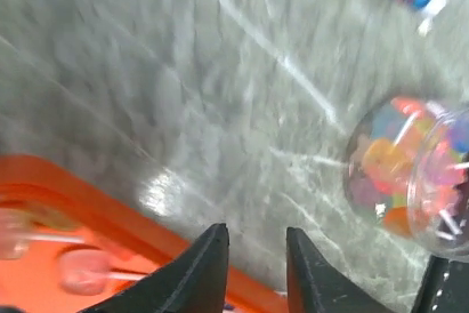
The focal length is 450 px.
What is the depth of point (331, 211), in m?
0.26
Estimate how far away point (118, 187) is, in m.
0.20
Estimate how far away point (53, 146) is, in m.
0.18
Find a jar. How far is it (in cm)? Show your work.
Position in the image: (442, 174)
Opposite edges: (425, 246), (453, 106)
Size in the image = √((453 - 425)² + (246 - 106)²) = 143 px
Real size ≈ 7.9 cm
Depth = focal length × real size / size in the image = 450 × 7.9 / 143 = 24.9 cm
